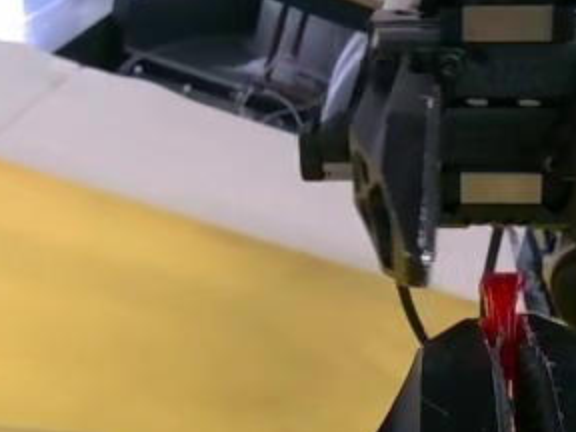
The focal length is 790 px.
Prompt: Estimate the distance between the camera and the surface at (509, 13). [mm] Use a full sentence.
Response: From the viewpoint of this photo, the surface at (509, 13) is 170 mm away.

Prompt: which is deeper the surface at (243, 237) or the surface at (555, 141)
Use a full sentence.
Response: In this photo, of the surface at (243, 237) and the surface at (555, 141), the more distant one is the surface at (243, 237).

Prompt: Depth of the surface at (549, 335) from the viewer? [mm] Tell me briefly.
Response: The camera depth at the surface at (549, 335) is 81 mm.

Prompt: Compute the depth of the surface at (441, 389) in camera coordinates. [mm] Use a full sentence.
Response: The camera sees the surface at (441, 389) at a depth of 73 mm.

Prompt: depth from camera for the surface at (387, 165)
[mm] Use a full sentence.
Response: The photo places the surface at (387, 165) at a depth of 137 mm.

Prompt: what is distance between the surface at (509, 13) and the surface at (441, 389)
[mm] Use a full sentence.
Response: The vector from the surface at (509, 13) to the surface at (441, 389) has a length of 119 mm.

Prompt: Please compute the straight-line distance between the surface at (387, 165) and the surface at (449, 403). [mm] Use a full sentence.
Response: Between the surface at (387, 165) and the surface at (449, 403), the distance is 71 mm.

